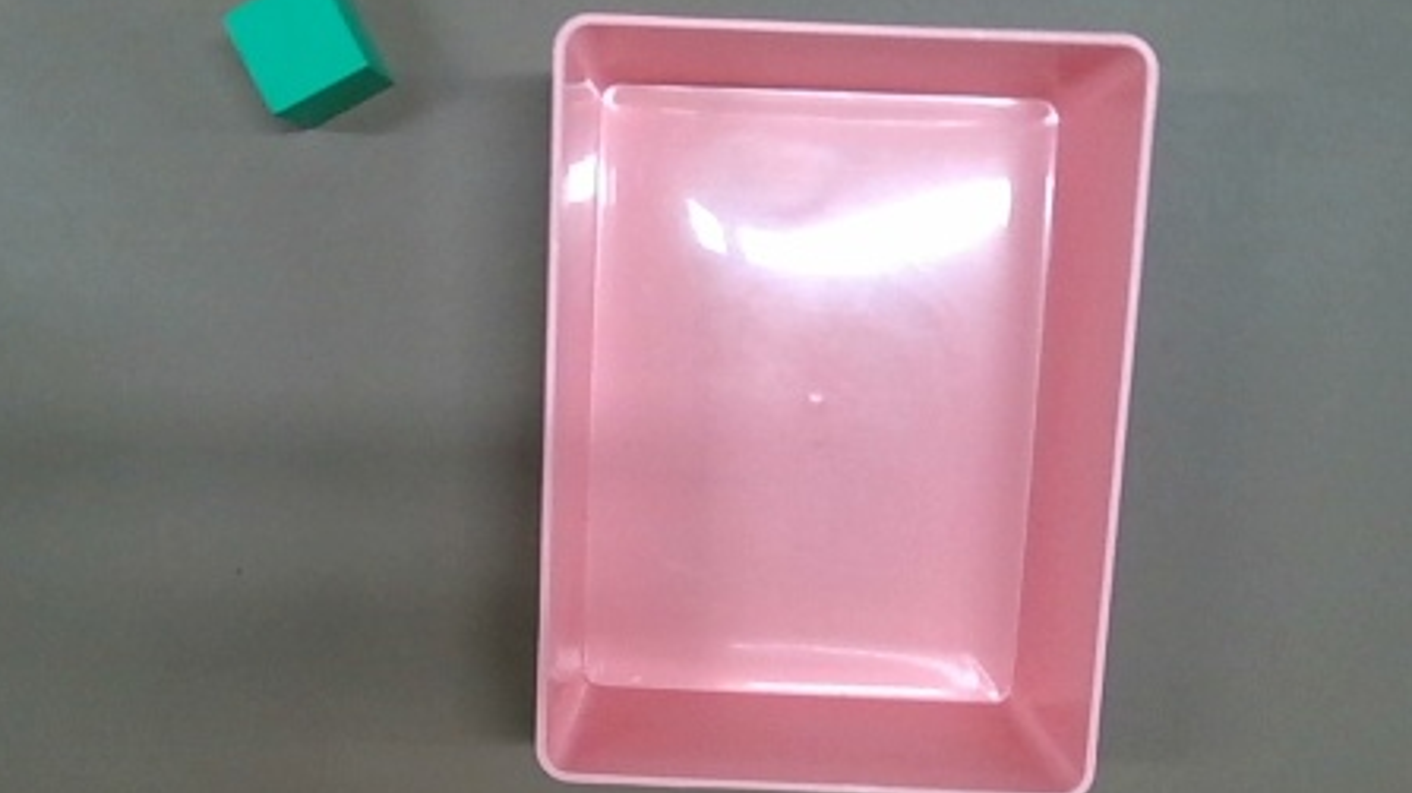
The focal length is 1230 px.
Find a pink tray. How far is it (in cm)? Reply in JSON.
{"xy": [844, 266], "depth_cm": 59.3}
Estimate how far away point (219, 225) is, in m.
0.597
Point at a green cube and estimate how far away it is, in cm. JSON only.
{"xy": [304, 45], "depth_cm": 53.5}
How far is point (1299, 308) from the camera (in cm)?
59.0
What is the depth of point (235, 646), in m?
0.627
